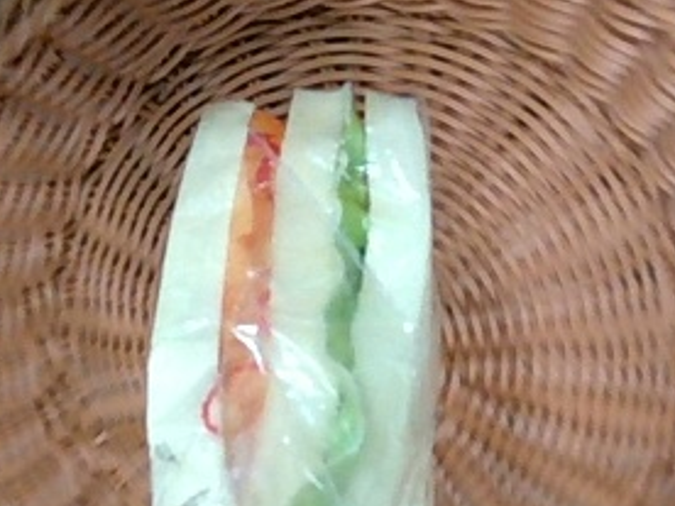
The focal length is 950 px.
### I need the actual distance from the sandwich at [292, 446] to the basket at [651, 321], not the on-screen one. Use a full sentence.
distance from the sandwich at [292, 446] to the basket at [651, 321] is roughly 192 millimeters

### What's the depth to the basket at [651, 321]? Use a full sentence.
The camera is separated from the basket at [651, 321] by 293 millimeters.

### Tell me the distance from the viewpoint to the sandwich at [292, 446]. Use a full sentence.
The sandwich at [292, 446] appears at a camera distance of 132 millimeters.

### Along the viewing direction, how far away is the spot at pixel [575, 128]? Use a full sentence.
The spot at pixel [575, 128] is at a depth of 293 millimeters.

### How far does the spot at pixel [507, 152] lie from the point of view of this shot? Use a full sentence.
From the viewpoint of this photo, the spot at pixel [507, 152] is 299 millimeters away.

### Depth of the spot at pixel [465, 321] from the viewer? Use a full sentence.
From the viewpoint of this photo, the spot at pixel [465, 321] is 306 millimeters away.

